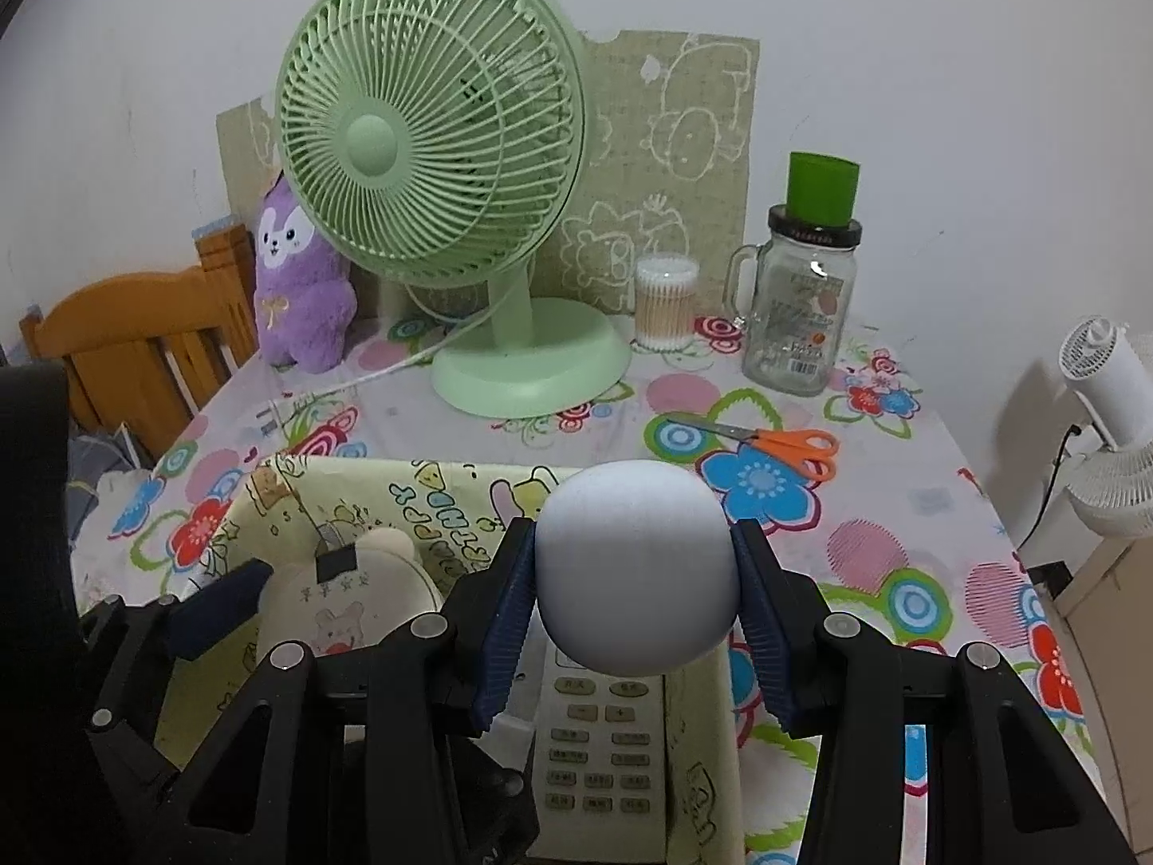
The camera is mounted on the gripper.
**Question:** Suppose a hand passes sideways just in front of the lens, blocking the purple plush earlier than the white remote control. From which side, left or right, did it enter?
**Answer:** left

**Question:** Suppose the image is mirrored top-to-bottom; is the green desk fan then positioned higher in it than the white remote control?
**Answer:** no

**Question:** If a fog effect that thickens with distance were added to this image, which of the green desk fan or the purple plush would look more washed out?
**Answer:** the purple plush

**Question:** A helper must lay a rope straight from the camera to one object. Which requires the longest rope, the green desk fan or the white remote control?
**Answer:** the green desk fan

**Question:** Which side of the frame, left or right, would you cut away to lose the purple plush while keeping the white remote control?
**Answer:** left

**Question:** Which of the purple plush or the white remote control survives longer if the picture is cropped upward from its bottom?
**Answer:** the purple plush

